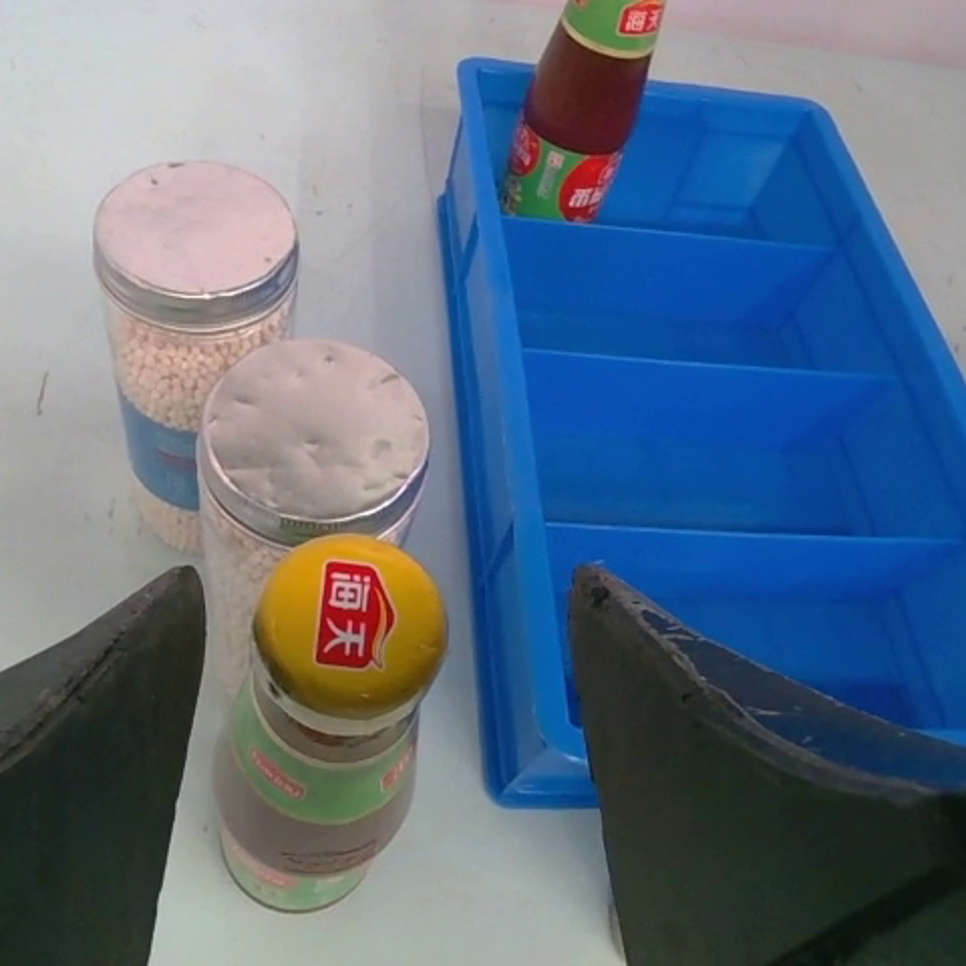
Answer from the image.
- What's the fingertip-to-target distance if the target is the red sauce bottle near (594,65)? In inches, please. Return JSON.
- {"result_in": 11.9}
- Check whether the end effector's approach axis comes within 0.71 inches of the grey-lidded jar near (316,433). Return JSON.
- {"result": false}
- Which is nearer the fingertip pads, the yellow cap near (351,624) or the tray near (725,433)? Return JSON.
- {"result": "yellow cap"}
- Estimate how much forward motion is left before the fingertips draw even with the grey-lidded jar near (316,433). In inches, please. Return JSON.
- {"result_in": 2.5}
